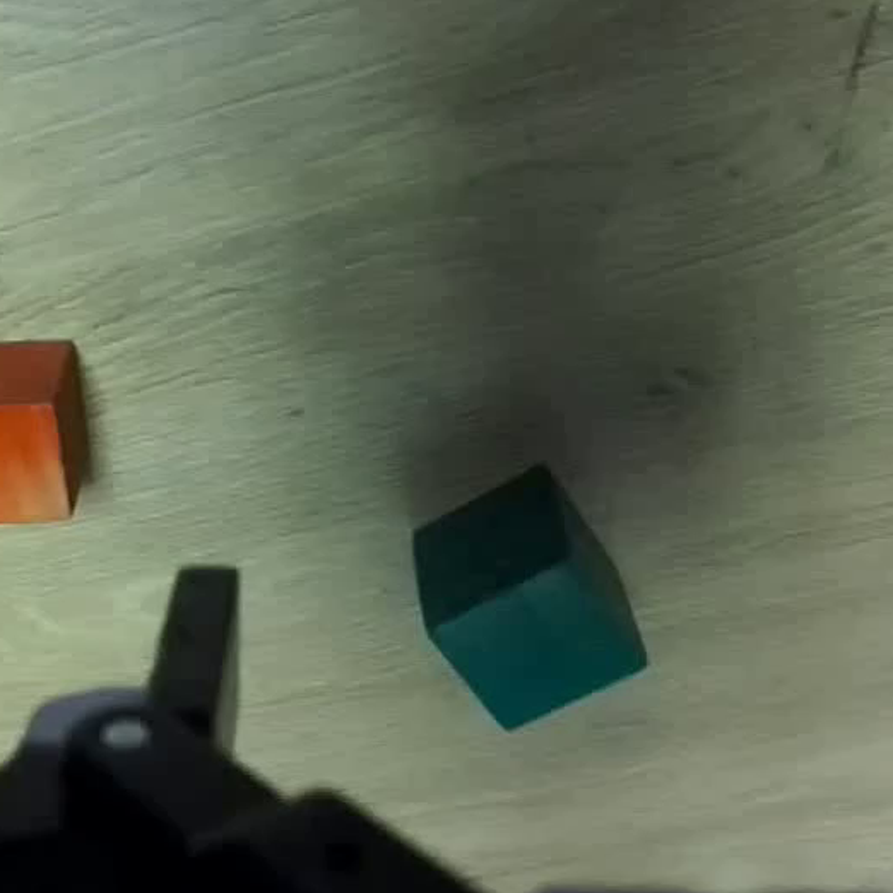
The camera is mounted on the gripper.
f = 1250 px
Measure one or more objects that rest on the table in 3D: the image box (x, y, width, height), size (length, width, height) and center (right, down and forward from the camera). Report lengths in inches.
1. teal cube: [412, 467, 235, 262], [2.1, 1.9, 2.1], [0.9, 1.7, 15.1] in

